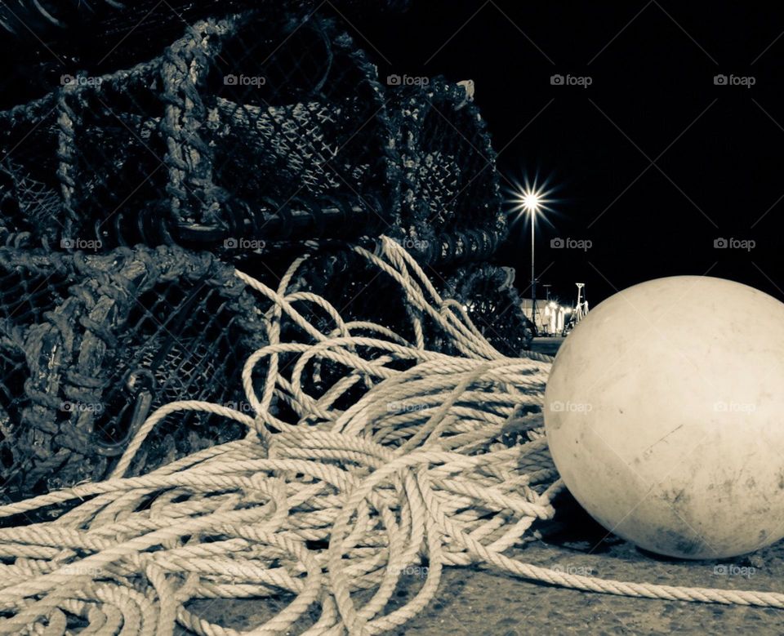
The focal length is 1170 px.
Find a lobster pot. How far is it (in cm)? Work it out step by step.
Pixel: (447, 173)
Endpoints: (429, 82), (464, 260)
Size in the image = sqrt((464 - 429)**2 + (260 - 82)**2) = 181 px
Physical size ~ 38.0 cm
Distance from the camera = focal length * physical size / size in the image = 1170 * 38.0 / 181 = 245.6 cm
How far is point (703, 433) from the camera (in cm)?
157.9
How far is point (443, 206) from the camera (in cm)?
249.3
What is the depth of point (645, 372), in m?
1.61
